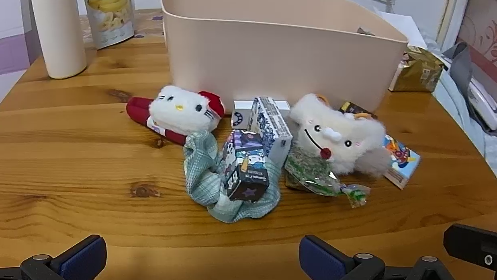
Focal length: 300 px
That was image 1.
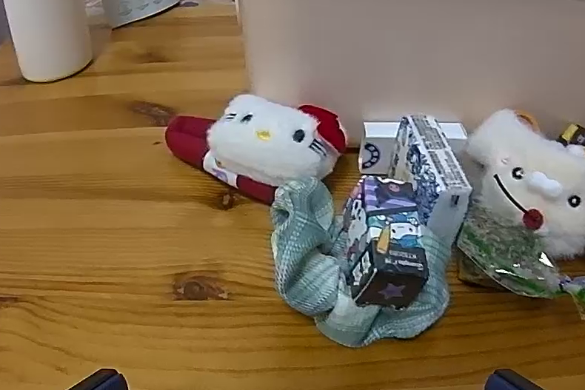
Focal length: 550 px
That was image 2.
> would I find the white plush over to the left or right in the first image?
right
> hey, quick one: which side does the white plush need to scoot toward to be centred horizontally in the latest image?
left
